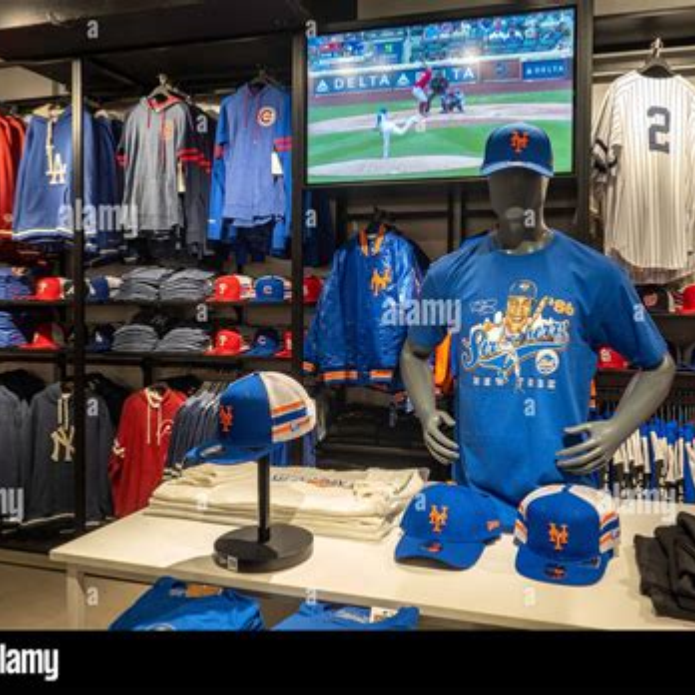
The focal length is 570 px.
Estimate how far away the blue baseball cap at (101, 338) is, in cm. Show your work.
Opposite edges: (86, 338), (113, 338)
Physical size: about 16.5 cm
Size in the image = 113 - 86 = 27 px
Depth = focal length * physical size / size in the image = 570 * 16.5 / 27 = 348.3 cm
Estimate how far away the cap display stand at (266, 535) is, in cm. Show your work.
Opposite edges: (263, 455), (263, 573)
Physical size: about 23.0 cm
Size in the image = 573 - 455 = 118 px
Depth = focal length * physical size / size in the image = 570 * 23.0 / 118 = 111.1 cm
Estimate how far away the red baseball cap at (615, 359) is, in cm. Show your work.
Opposite edges: (597, 362), (628, 362)
Physical size: about 14.5 cm
Size in the image = 628 - 597 = 31 px
Depth = focal length * physical size / size in the image = 570 * 14.5 / 31 = 266.6 cm
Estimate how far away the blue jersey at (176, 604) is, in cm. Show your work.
Opposite edges: (108, 625), (263, 625)
Physical size: about 25.2 cm
Size in the image = 263 - 108 = 155 px
Depth = focal length * physical size / size in the image = 570 * 25.2 / 155 = 92.7 cm
